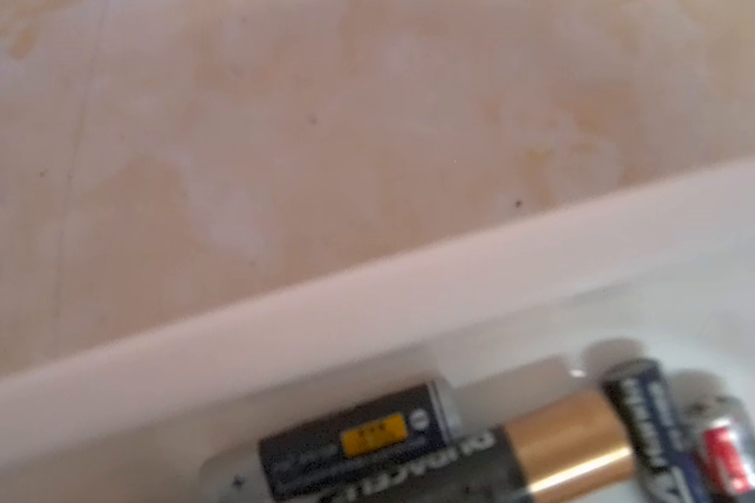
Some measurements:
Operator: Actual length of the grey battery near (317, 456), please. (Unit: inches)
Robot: 1.7 in
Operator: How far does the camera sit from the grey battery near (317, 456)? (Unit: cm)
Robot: 8.9 cm
